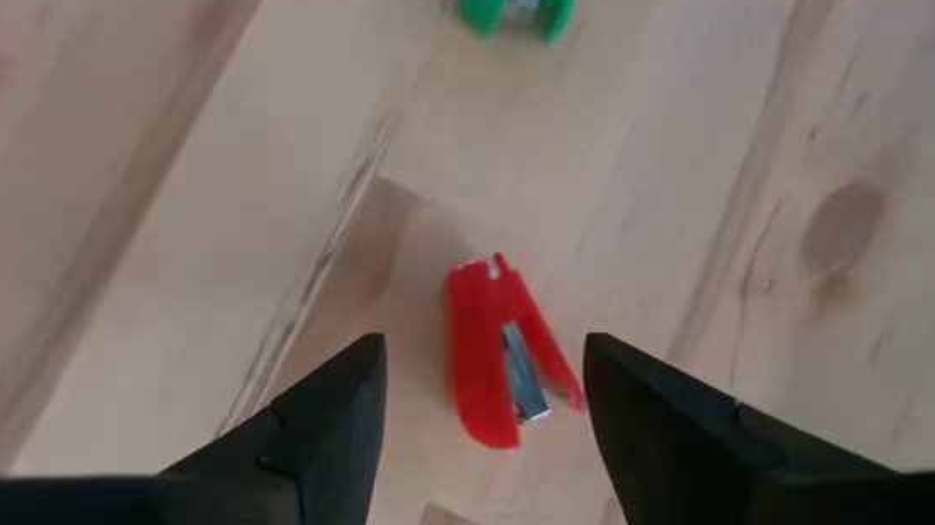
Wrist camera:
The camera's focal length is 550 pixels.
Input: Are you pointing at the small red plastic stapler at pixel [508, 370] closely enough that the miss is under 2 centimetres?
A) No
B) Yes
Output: B
